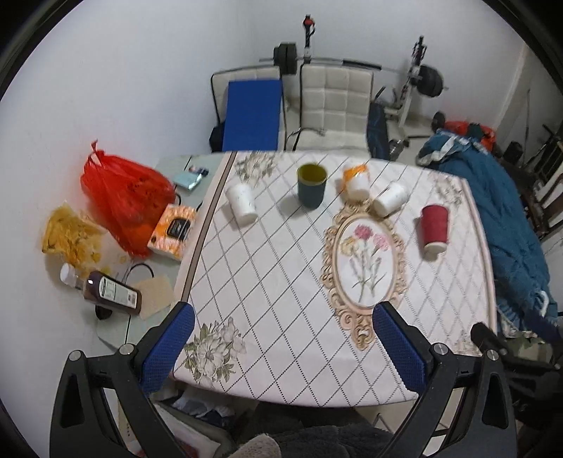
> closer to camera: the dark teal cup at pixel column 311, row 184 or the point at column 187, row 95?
The dark teal cup at pixel column 311, row 184
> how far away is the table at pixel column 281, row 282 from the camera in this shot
475 mm
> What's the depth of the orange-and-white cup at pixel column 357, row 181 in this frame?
512 mm
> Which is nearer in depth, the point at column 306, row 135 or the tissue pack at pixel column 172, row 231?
The tissue pack at pixel column 172, row 231
